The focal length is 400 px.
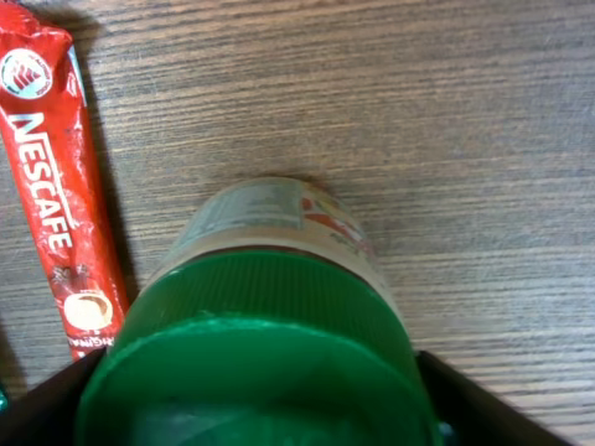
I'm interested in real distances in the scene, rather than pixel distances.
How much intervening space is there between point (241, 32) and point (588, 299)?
15.3 cm

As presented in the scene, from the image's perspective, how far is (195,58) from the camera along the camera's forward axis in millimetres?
123

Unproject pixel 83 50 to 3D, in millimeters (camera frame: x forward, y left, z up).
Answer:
(121, 68, 55)

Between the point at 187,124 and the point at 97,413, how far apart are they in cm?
9.2

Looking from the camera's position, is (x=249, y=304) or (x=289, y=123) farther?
(x=289, y=123)

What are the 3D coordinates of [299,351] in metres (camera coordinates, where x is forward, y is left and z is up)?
(0.063, 0.000, -0.020)

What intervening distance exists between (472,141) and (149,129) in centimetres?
10.5

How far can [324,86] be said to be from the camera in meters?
0.127

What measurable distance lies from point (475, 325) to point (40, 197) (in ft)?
0.534

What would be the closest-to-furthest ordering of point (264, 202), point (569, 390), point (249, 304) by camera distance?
1. point (249, 304)
2. point (264, 202)
3. point (569, 390)

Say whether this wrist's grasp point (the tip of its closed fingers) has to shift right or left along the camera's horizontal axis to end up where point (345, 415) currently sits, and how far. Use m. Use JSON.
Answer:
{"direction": "right", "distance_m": 0.017}

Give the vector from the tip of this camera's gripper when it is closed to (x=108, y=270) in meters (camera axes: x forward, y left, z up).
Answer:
(0.046, 0.060, 0.017)

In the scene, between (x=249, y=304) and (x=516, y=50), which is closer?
(x=249, y=304)

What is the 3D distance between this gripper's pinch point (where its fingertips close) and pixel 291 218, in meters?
0.037

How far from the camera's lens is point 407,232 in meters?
0.144

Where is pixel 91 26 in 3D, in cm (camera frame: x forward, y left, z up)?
(11.9, 6.4, 6.1)

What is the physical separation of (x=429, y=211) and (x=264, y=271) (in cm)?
8.6

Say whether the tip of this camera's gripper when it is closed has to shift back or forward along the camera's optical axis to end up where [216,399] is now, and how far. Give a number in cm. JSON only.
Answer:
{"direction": "back", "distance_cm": 3.0}

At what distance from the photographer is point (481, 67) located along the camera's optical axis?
125 mm

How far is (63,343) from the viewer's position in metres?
0.162

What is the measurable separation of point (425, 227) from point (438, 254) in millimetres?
12

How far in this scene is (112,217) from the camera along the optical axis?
141 millimetres

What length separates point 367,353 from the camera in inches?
2.52

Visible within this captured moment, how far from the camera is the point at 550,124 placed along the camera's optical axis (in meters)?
0.132

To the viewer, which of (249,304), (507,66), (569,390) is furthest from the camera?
(569,390)

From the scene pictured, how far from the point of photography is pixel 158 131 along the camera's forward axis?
131 millimetres
